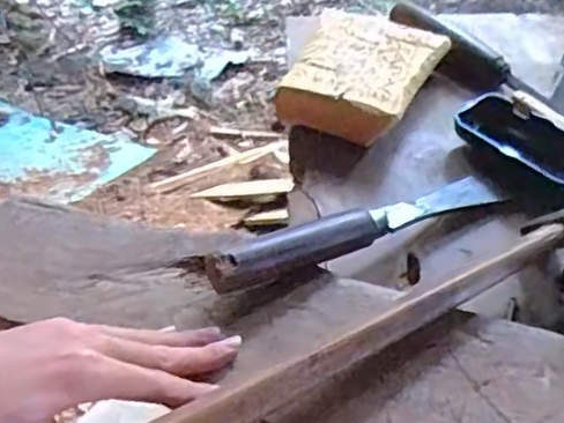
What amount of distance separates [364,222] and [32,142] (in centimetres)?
186.7

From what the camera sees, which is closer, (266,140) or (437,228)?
(437,228)

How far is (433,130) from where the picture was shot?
591 mm

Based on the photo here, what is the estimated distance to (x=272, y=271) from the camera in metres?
0.453

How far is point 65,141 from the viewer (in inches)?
83.82

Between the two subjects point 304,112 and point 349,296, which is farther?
point 304,112

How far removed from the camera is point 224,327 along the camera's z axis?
17.42 inches

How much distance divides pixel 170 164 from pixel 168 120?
0.647 meters

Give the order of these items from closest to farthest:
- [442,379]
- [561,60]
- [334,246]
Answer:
[442,379]
[334,246]
[561,60]

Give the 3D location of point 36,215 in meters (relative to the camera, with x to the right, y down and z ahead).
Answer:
(-0.178, 0.003, 0.506)

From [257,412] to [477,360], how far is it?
0.140 meters

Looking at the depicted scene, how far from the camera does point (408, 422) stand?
15.69 inches

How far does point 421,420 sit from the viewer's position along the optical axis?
39.9 cm

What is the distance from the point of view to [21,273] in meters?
0.474

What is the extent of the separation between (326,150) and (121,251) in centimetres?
18.8

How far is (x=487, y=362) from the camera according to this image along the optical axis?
1.379 feet

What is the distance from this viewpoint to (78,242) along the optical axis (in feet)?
1.607

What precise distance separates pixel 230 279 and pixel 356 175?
0.175 meters

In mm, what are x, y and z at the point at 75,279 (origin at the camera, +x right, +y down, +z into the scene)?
(-139, 46, 472)

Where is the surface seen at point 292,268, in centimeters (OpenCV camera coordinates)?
(0.7, 3.7, 45.9)

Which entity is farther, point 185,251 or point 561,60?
point 561,60

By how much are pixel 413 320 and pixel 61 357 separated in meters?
0.197

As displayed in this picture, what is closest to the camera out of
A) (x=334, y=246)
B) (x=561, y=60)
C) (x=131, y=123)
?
(x=334, y=246)
